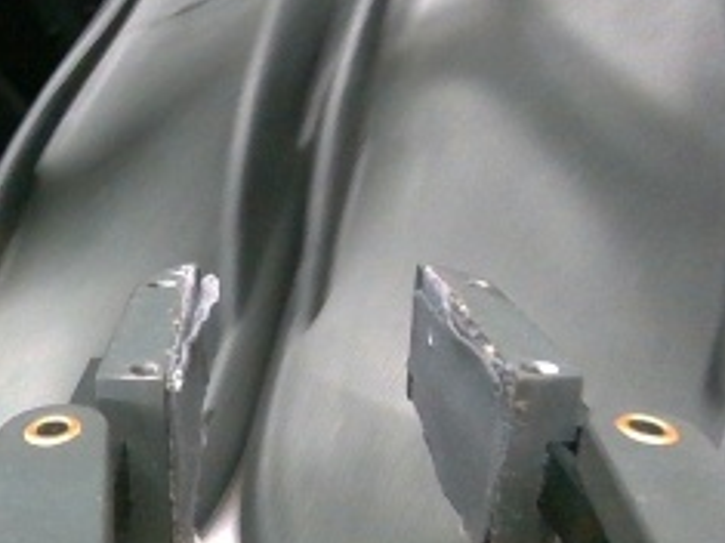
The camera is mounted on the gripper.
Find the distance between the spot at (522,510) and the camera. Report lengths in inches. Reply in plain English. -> It's 3.0 inches away.
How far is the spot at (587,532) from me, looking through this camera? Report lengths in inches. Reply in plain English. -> About 2.7 inches.
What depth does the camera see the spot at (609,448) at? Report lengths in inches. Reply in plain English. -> The depth is 2.6 inches.
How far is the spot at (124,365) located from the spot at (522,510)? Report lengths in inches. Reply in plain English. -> Somewhere around 1.8 inches.
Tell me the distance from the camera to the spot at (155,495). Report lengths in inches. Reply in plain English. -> I'd say 2.9 inches.
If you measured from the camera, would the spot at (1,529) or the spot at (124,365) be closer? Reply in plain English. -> Should be the spot at (1,529).
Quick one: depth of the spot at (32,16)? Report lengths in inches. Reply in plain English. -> Looks like 36.4 inches.
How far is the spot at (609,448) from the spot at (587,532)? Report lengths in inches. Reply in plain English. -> About 0.3 inches apart.
